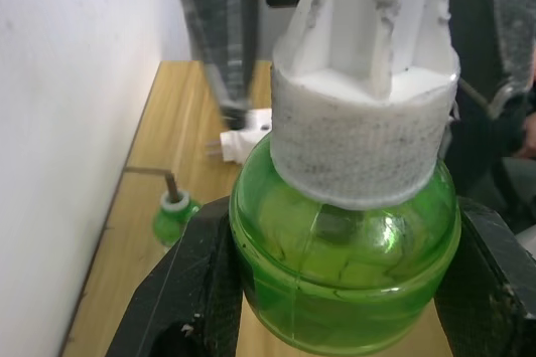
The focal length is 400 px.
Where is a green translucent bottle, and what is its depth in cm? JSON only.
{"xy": [342, 281], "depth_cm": 6.0}
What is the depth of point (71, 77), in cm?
29.2
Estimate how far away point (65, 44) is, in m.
0.286
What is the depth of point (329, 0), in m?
0.051
